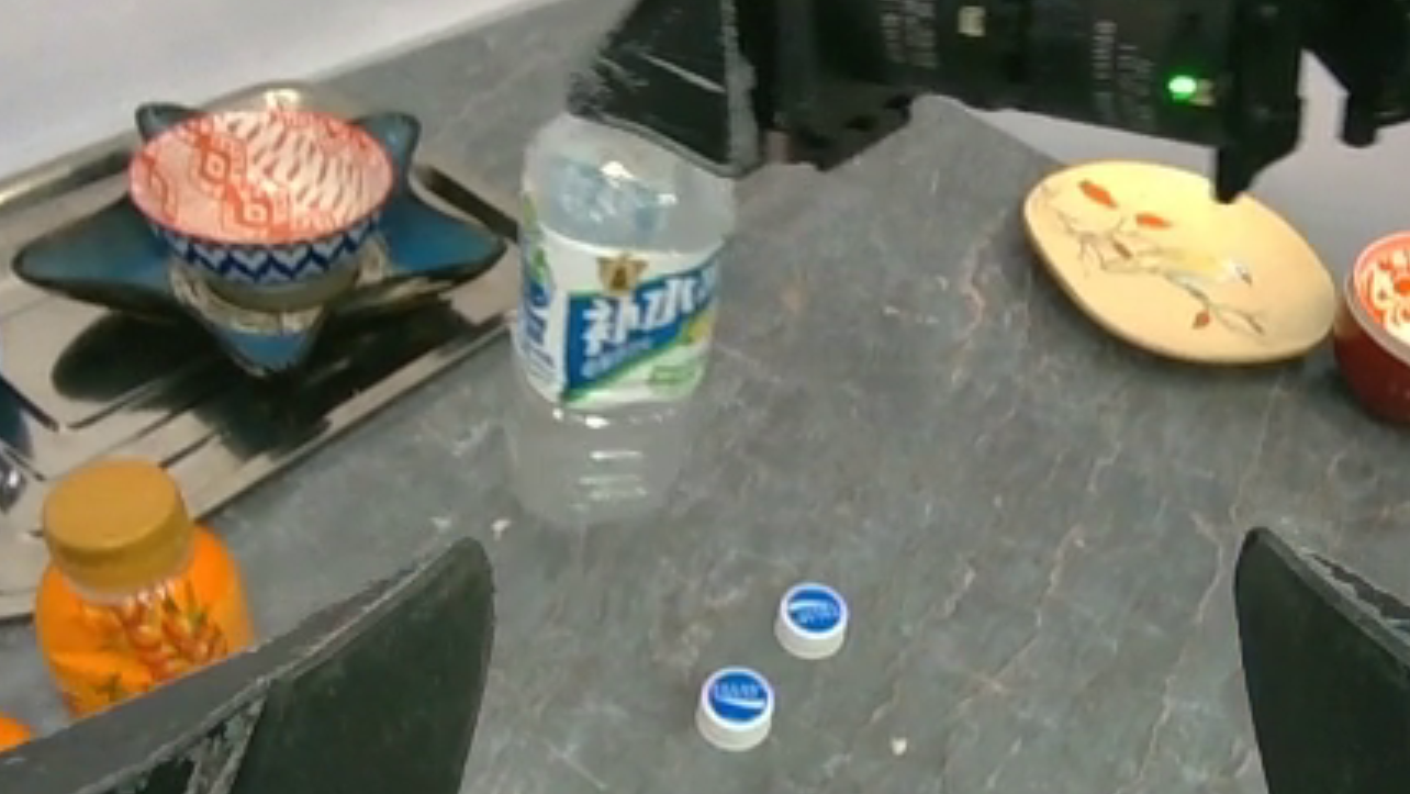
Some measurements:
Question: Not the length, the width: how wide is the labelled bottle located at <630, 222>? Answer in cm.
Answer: 6.7 centimeters

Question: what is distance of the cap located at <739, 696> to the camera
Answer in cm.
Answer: The camera is 52.3 centimeters from the cap located at <739, 696>.

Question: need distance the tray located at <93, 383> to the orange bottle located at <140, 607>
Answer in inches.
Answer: Around 8.9 inches.

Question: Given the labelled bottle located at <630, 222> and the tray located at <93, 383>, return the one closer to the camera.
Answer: The closer one is the labelled bottle.

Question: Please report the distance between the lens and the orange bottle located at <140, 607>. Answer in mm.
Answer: That's 416 millimeters.

